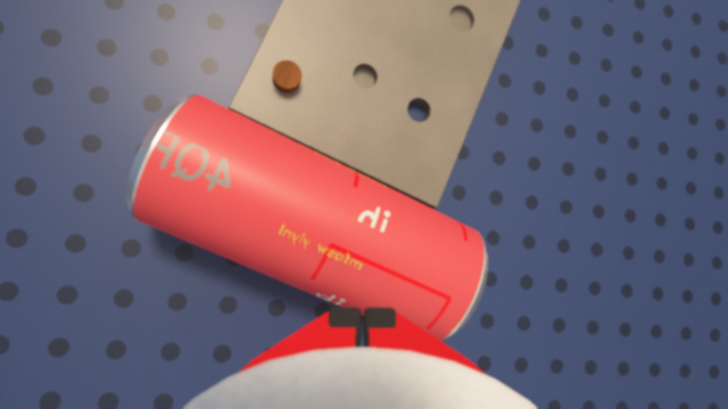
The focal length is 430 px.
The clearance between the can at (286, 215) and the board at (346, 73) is 10 millimeters.
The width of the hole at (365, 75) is 12 millimeters.
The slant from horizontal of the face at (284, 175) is 20°.
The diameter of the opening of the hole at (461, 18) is 14 millimeters.
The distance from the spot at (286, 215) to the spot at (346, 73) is 88 millimeters.
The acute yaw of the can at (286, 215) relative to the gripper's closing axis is 24°.
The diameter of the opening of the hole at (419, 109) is 12 millimeters.
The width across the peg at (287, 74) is 13 millimeters.
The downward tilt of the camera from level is 76°.
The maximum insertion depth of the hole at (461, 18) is 4 millimeters.
